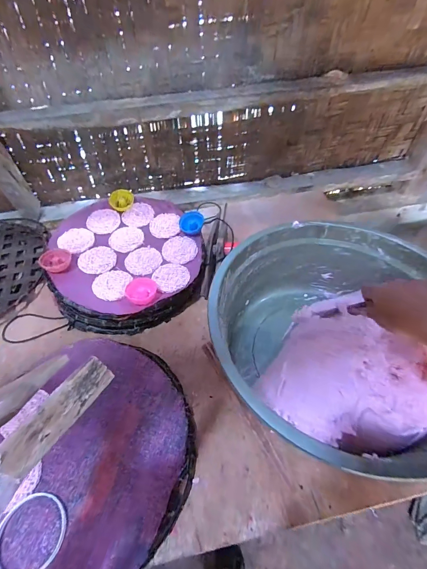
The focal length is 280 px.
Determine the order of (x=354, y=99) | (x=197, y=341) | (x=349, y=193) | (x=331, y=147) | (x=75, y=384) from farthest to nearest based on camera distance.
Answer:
(x=349, y=193) → (x=331, y=147) → (x=354, y=99) → (x=197, y=341) → (x=75, y=384)

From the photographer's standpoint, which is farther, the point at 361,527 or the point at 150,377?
the point at 361,527

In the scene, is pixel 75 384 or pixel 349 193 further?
pixel 349 193

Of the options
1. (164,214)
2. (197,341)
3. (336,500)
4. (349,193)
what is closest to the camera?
(336,500)

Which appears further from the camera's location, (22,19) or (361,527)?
(361,527)

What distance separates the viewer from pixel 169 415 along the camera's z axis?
479 mm

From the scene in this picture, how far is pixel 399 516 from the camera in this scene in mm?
1051

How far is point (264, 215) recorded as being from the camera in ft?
2.670

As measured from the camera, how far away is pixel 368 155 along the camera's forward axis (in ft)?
3.235

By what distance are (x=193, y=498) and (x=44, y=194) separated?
35.25 inches

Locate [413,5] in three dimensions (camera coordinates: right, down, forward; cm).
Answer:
(46.9, -66.0, 66.8)

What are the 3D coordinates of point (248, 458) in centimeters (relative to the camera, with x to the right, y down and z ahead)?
(5.3, 27.5, 45.8)

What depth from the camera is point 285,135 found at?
86.9 cm

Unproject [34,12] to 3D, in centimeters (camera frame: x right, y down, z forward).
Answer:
(-39.6, -60.0, 58.9)

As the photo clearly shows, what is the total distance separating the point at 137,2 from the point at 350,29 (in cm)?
51.3

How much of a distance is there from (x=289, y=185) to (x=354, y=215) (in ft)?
1.022

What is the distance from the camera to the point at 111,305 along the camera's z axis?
0.546m

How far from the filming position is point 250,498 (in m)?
0.426

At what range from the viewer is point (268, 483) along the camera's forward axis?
1.437 ft

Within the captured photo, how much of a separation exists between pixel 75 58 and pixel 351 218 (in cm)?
99.0

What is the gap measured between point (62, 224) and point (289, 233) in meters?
0.521

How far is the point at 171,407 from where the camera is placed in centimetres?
48.8

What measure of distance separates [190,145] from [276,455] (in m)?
0.792
